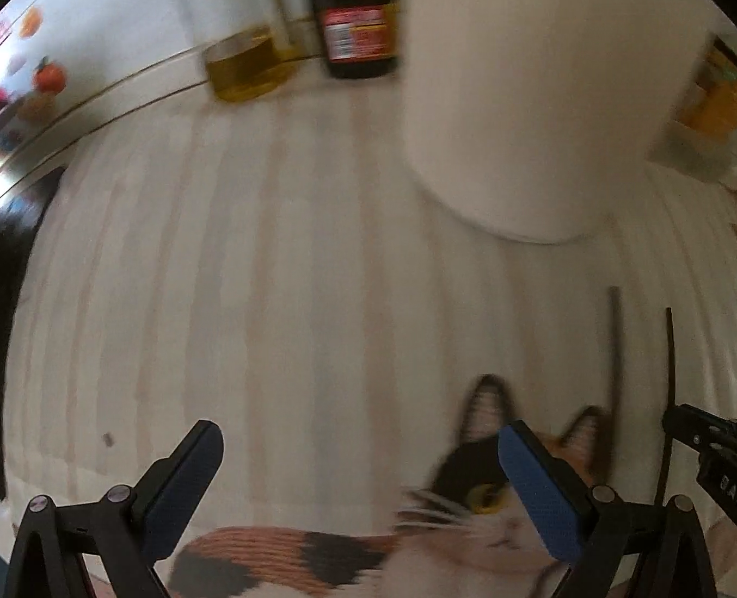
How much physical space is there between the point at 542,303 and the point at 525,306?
0.50 inches

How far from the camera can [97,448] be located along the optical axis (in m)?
0.147

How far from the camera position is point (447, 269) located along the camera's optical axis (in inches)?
7.32

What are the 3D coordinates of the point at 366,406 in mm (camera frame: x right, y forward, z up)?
(-1, 160, -53)

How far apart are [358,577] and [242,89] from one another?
0.361 metres

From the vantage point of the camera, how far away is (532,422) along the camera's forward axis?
0.153 meters

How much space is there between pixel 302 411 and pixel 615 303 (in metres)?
0.207

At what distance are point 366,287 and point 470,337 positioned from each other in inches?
2.47

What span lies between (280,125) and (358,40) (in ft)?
0.311

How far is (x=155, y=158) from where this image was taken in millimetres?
237

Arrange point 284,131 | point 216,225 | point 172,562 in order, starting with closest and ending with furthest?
1. point 172,562
2. point 216,225
3. point 284,131

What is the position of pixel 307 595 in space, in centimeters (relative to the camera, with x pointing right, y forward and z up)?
(-3.0, 11.8, -15.3)

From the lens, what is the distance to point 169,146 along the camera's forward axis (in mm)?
242

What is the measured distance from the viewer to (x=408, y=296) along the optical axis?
181 millimetres

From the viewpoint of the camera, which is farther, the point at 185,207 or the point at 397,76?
the point at 397,76

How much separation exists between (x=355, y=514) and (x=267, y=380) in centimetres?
8.3

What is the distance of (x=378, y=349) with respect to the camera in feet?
0.559

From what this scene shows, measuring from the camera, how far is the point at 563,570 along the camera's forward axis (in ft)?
0.383

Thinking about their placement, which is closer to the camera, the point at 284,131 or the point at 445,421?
the point at 445,421

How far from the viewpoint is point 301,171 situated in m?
0.216

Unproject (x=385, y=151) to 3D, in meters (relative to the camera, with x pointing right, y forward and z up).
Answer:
(0.013, 0.221, 0.106)

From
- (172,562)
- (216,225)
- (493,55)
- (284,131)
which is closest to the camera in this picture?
(493,55)

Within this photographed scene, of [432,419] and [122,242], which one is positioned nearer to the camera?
[432,419]
